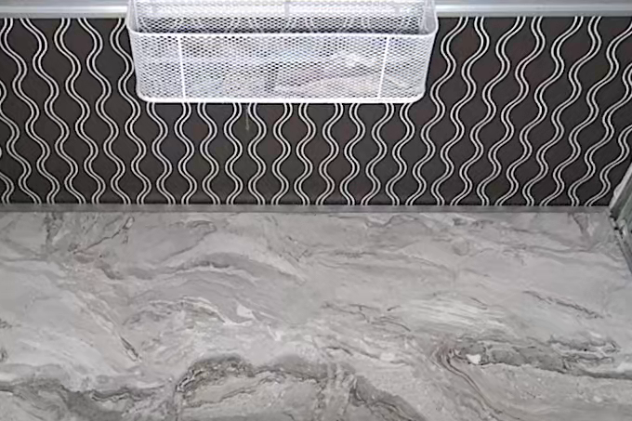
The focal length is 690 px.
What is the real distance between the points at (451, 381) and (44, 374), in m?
0.60
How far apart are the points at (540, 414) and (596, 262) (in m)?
0.33
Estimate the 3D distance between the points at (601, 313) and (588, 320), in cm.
2.8
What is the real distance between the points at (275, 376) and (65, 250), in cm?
42.8
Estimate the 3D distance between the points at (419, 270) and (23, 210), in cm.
70.5
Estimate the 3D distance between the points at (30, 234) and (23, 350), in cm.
24.6
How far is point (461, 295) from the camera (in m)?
1.11
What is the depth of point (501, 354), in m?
1.05
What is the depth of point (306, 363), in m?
1.03
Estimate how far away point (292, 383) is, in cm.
101.4
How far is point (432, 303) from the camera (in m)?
1.11
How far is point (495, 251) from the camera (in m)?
1.17
